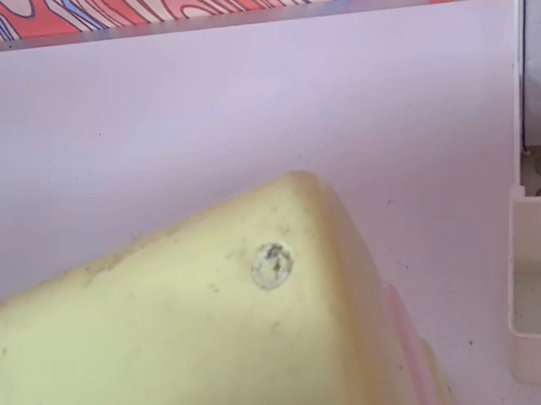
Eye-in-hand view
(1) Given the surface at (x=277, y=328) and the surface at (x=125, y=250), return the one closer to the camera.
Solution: surface at (x=277, y=328)
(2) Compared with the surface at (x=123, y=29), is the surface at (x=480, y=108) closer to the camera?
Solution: yep
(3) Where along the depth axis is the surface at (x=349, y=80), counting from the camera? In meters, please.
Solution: 0.448
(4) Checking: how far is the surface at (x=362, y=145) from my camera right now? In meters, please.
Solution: 0.411
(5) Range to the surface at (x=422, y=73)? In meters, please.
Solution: 0.419
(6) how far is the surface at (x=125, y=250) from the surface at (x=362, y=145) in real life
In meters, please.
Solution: 0.293
